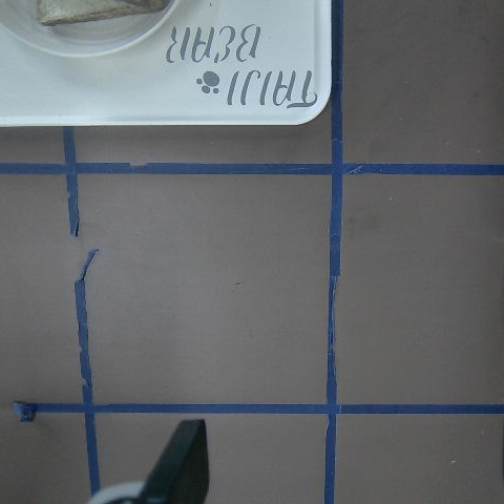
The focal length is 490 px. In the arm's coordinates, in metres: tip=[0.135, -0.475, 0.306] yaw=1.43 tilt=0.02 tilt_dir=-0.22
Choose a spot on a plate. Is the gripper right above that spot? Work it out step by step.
Plate: pixel (109, 36)
Going straight down, the gripper lands at: (330, 275)
Error right in the picture ≈ -0.191 m
Error up in the picture ≈ 0.218 m
Picture right, in the arm's axes = (cos(yaw), sin(yaw)) = (cos(1.43), sin(1.43)) = (0.140, 0.990)
Picture up, in the arm's axes = (-sin(yaw), cos(yaw)) = (-0.990, 0.140)
Move = error right * picture right + error up * picture up = -0.191 * (0.140, 0.990) + 0.218 * (-0.990, 0.140) = (-0.243, -0.159) m
New position = tip + move = (0.135, -0.475) + (-0.243, -0.159) = (-0.108, -0.634) m
Length of the move = sqrt((-0.243)^2 + (-0.159)^2) = 0.290 m
Lined up (within 0.02 m)? 0.290 >= 0.02, so no
